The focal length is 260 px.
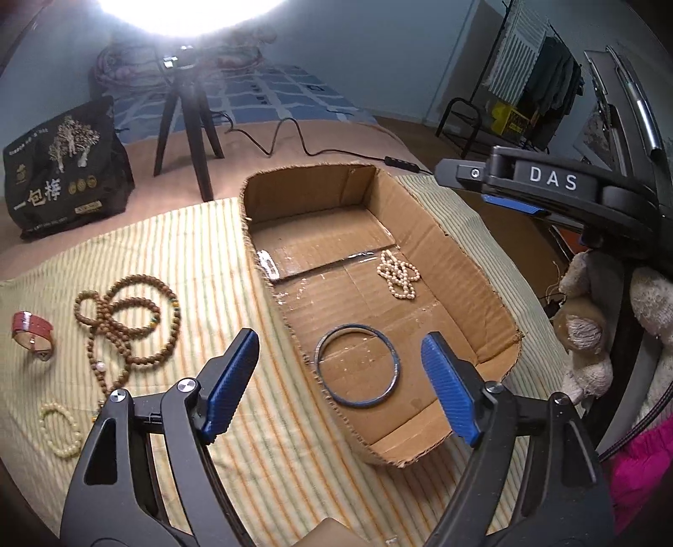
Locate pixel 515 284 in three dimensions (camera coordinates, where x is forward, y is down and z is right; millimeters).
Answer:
(319, 28, 263)

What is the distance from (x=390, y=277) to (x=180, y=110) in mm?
677

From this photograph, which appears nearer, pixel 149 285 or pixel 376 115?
pixel 149 285

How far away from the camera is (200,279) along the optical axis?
0.22 meters

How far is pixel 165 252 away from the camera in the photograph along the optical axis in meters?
0.23

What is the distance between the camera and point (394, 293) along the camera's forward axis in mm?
251

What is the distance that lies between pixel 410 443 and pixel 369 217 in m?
0.25

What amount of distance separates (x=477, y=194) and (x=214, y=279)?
139.3 centimetres

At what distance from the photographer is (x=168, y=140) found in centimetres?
37.1

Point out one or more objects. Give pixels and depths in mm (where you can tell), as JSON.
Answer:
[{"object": "pearl necklace", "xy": [398, 272]}, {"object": "shallow cardboard box", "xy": [462, 268], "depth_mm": 233}, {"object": "dark bangle", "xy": [357, 365]}, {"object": "brown wooden bead necklace", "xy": [125, 324]}, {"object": "plush toy", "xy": [588, 328]}, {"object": "pale yellow bead bracelet", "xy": [60, 429]}]

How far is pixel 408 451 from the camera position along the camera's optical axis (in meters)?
0.12

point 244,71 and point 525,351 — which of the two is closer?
point 525,351

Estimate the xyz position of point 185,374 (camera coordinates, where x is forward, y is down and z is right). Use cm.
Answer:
(16.3, 8.4, -11.8)

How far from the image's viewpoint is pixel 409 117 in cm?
175.6

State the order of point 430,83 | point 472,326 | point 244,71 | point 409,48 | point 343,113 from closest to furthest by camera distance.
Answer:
point 472,326
point 343,113
point 244,71
point 409,48
point 430,83

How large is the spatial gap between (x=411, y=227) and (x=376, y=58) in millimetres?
1666

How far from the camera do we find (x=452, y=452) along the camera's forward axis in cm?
16.4

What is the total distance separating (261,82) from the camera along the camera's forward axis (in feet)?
2.46
